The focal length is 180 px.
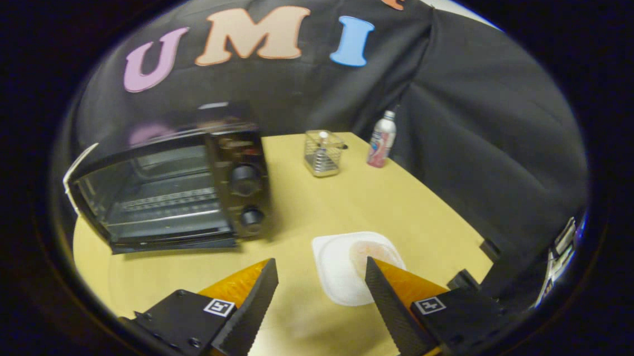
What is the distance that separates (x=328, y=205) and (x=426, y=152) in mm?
679

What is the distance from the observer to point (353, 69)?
58.1 cm

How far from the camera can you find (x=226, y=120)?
0.608 ft

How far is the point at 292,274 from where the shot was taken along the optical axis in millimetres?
214

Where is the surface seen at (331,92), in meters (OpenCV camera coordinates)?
(0.050, -0.376, 0.628)

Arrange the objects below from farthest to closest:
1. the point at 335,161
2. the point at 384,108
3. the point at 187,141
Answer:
the point at 384,108 → the point at 335,161 → the point at 187,141

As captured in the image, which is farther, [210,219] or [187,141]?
[210,219]

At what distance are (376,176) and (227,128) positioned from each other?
382 millimetres

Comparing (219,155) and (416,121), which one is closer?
(219,155)

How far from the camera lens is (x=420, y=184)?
1.466 feet

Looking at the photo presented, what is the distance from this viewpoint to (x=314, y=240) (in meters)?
0.262

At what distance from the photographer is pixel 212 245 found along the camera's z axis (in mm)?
209

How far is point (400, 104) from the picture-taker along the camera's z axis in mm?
785

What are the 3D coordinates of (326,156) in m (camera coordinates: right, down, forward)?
(0.021, -0.056, 0.416)

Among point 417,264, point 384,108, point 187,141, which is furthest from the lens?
point 384,108

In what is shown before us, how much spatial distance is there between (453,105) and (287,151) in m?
0.742

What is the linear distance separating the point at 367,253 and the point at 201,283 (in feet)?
0.834

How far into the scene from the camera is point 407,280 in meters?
0.088

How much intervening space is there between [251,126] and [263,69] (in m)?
0.482

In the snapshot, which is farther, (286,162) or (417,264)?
(286,162)

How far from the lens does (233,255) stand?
22.5 centimetres

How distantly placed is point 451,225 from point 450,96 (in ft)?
2.206

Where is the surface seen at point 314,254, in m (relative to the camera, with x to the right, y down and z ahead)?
(-0.005, 0.128, 0.244)
